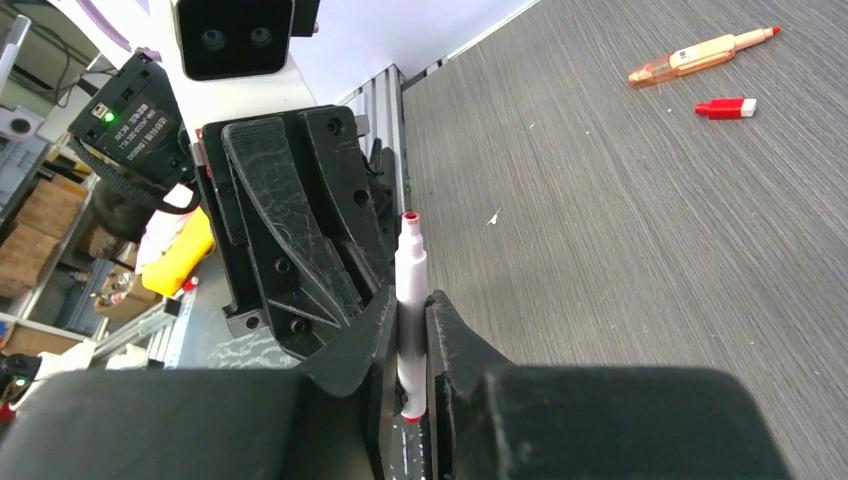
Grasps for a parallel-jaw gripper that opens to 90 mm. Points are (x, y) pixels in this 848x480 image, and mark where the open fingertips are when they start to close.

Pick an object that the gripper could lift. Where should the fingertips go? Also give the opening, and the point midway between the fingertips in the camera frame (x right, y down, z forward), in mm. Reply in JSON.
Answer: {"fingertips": [[667, 90], [673, 48]], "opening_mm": 54, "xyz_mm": [239, -167, 406]}

